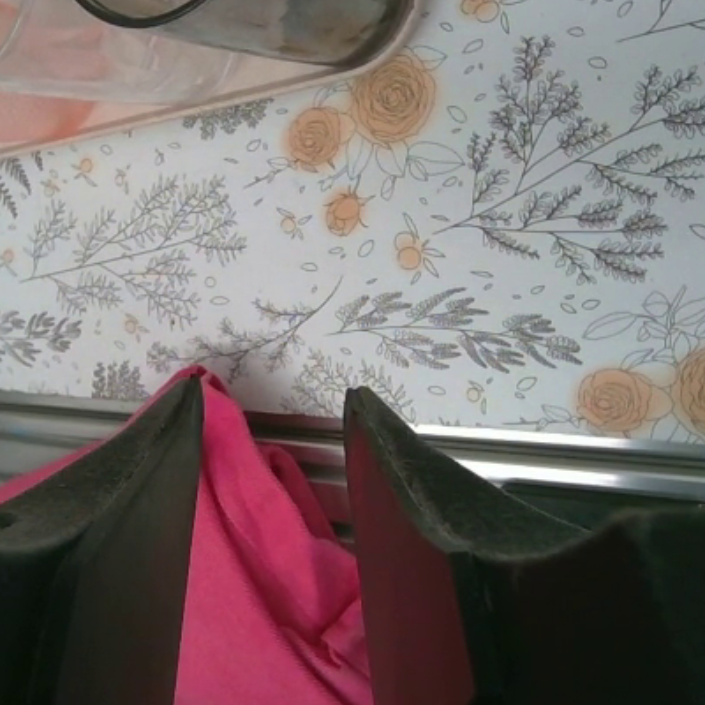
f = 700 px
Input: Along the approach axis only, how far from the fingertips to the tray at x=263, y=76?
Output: 22.1 centimetres.
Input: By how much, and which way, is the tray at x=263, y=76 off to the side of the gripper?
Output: 0.8 centimetres to the left.
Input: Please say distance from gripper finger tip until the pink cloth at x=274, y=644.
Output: 20.6 centimetres.
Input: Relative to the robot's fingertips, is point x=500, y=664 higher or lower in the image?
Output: Lower.
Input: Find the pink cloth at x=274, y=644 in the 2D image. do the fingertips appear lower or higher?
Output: Higher.
